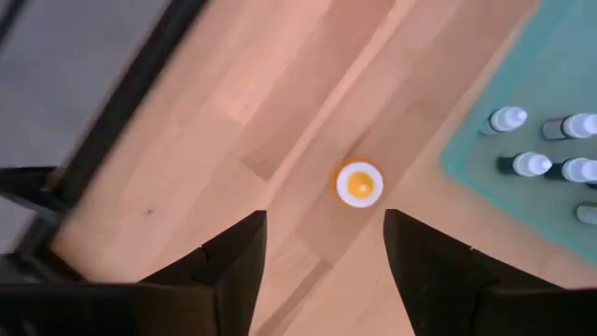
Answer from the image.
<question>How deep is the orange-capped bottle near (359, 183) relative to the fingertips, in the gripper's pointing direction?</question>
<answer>approximately 0.139 meters</answer>
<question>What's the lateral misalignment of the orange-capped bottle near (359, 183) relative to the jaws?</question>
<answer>right 0.038 meters</answer>
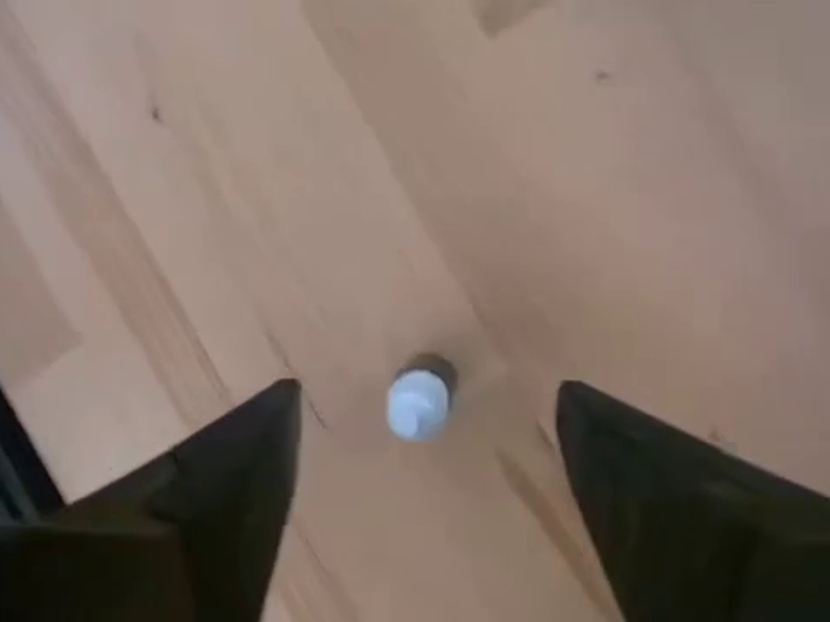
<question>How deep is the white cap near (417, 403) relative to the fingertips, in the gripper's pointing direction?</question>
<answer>approximately 0.041 meters</answer>
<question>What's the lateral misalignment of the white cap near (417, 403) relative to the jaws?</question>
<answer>left 0.002 meters</answer>
